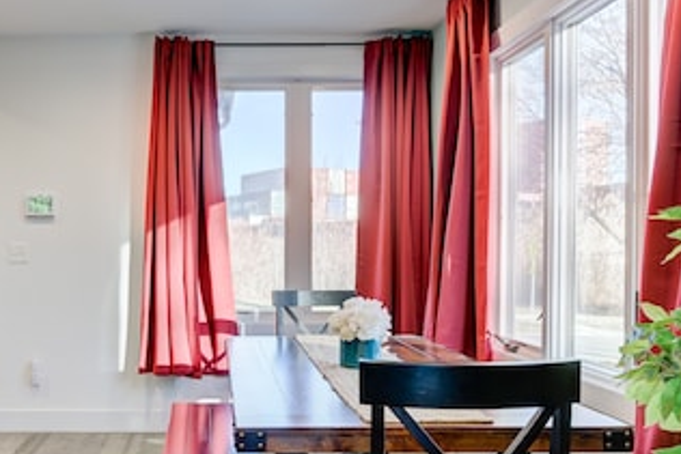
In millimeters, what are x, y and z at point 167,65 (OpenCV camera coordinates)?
(-1091, -1012, 4429)

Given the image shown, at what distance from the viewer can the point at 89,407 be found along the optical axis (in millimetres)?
4432

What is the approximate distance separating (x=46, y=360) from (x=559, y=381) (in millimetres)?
3685

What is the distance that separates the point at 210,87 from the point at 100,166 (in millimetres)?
872

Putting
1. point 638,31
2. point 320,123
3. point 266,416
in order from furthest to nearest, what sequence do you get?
1. point 320,123
2. point 638,31
3. point 266,416

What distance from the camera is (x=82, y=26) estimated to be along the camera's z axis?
429 centimetres

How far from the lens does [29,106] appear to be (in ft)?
14.5

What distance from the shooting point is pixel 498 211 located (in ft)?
12.7

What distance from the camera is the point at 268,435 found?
1.72 meters

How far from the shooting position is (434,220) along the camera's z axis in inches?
168

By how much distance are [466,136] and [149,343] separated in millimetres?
2206

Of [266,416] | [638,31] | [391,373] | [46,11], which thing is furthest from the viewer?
[46,11]

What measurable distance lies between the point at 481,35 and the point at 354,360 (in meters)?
2.02

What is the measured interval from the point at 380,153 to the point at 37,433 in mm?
2804

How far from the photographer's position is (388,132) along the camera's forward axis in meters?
4.64

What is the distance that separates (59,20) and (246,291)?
6.76 ft

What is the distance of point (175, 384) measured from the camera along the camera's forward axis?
4546 mm

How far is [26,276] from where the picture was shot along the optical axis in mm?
4392

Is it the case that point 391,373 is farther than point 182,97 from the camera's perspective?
No

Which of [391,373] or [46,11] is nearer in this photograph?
[391,373]

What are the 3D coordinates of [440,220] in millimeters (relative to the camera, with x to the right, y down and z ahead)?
(532, -32, 4231)

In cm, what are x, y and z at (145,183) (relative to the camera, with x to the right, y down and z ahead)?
(-126, -28, 451)

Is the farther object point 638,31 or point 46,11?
point 46,11
